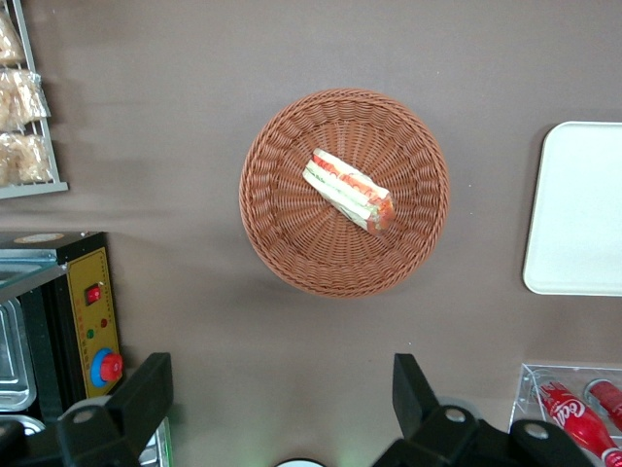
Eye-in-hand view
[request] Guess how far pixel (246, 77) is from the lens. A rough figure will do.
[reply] The range from the camera to pixel (246, 77) is 55 centimetres.
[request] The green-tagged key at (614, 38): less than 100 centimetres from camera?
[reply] I don't see the green-tagged key anywhere in the frame.
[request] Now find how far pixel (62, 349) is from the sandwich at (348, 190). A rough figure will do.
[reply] Measured point to point, the sandwich at (348, 190) and pixel (62, 349) are 45 centimetres apart.
